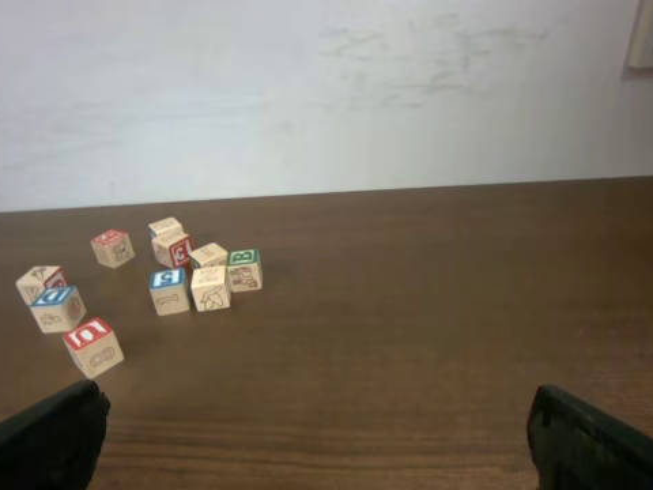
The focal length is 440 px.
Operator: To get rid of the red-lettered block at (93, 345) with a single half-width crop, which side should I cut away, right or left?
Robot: left
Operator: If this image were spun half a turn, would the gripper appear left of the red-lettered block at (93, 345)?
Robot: yes
